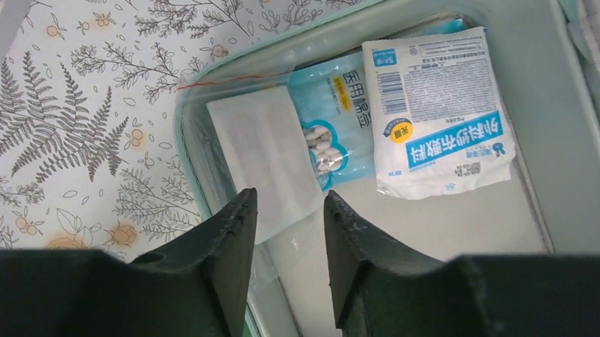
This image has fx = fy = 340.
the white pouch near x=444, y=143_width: 9 cm
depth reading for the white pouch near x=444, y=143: 22 cm
